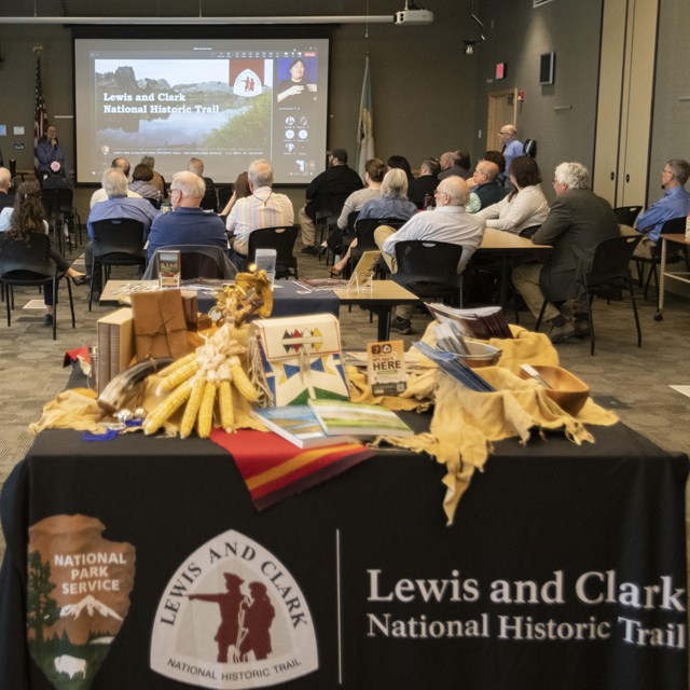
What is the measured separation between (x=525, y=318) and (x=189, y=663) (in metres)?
5.98

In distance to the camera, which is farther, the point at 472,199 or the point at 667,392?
the point at 472,199

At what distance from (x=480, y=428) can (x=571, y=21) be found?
10.2 metres

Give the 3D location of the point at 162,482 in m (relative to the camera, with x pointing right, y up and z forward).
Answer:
(-0.40, -0.30, 2.18)

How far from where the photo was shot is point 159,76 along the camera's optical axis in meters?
15.2

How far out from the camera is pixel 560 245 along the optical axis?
6863mm

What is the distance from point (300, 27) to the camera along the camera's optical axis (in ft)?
48.8

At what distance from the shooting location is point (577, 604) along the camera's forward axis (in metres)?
2.24

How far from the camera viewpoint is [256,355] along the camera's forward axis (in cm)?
245

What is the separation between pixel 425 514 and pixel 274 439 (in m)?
0.38

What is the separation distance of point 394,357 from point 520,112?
1147 cm

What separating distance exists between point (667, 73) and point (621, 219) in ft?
4.56

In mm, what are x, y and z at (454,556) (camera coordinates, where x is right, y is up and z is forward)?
(246, -477, 2232)

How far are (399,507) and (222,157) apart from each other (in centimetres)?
1374

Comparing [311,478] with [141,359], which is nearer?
[311,478]

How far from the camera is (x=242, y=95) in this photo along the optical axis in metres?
15.3

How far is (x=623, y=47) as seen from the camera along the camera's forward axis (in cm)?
1025

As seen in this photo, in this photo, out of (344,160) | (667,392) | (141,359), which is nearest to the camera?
(141,359)

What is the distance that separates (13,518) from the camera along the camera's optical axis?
7.11 ft

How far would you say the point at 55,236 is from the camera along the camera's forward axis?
11422 millimetres

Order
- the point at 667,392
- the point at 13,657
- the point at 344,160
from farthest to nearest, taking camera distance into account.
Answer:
1. the point at 344,160
2. the point at 667,392
3. the point at 13,657

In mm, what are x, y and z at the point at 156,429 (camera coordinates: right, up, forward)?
(-435, -195, 2291)

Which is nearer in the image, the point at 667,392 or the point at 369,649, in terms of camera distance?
the point at 369,649
